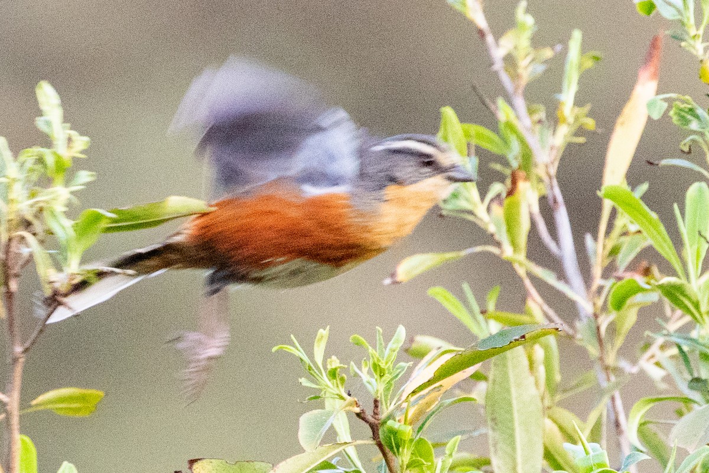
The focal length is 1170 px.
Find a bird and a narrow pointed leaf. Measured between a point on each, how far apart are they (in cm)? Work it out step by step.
Bird: at (285, 188), depth ≈ 37.5 cm
Narrow pointed leaf: at (632, 118), depth ≈ 35.0 cm
Offset across the image ≈ 10.8 cm
Depth offset = 37.5 - 35.0 = 2.5 cm
Straight-line distance = sqrt(offset across the image^2 + depth offset^2) = sqrt(10.8^2 + 2.5^2) = 11.1 cm
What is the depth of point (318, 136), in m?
0.368
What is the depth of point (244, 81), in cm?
35.2
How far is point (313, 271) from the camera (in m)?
0.369
